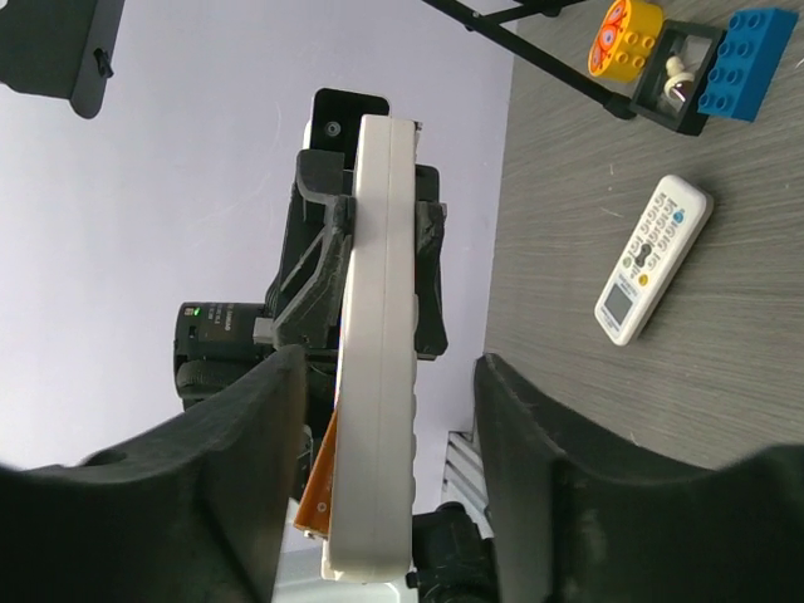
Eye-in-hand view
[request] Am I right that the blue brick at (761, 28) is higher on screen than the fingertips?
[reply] yes
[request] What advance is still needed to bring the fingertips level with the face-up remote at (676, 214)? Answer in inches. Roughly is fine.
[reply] about 8in
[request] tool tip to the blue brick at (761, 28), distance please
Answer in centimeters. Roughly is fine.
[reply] about 34cm
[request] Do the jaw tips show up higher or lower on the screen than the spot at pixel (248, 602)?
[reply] higher
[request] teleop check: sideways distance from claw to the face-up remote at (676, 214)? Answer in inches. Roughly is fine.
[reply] 8in right
